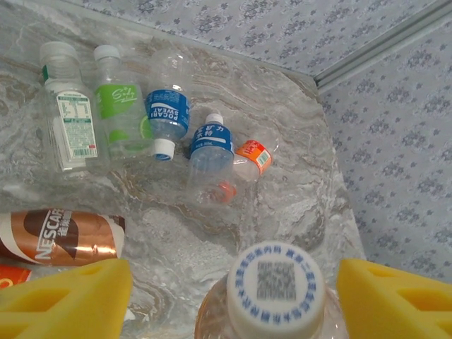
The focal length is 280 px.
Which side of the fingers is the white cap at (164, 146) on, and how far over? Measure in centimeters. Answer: left: 9.1 centimeters
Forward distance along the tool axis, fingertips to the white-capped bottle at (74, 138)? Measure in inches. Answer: 7.9 inches
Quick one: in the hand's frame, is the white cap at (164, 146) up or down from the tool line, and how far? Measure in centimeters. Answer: down: 5.8 centimeters
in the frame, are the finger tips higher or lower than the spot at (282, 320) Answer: higher
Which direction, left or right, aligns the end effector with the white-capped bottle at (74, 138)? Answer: left
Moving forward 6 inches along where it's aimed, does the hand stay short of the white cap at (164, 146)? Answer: yep
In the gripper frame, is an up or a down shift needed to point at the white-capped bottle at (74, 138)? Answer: down
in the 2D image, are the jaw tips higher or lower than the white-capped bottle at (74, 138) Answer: lower
